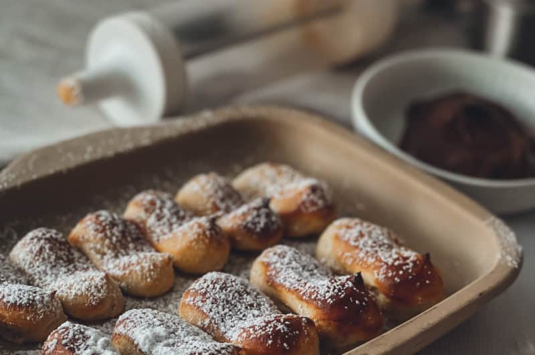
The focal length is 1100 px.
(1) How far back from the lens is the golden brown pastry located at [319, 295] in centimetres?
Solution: 52.3
